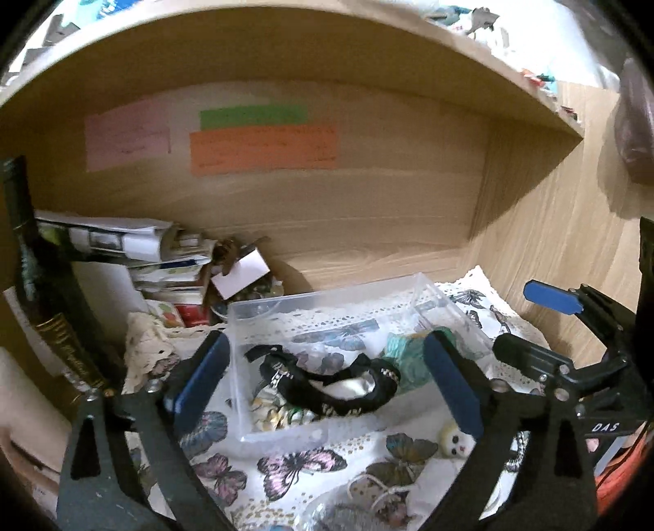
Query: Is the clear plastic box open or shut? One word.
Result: Open
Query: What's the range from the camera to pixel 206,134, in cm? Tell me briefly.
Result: Around 26.6 centimeters.
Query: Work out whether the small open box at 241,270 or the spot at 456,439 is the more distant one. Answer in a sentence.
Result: The small open box is more distant.
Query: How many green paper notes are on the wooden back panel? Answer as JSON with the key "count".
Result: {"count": 1}
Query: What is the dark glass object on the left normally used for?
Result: It is a bottle, normally used for holding a drink such as wine.
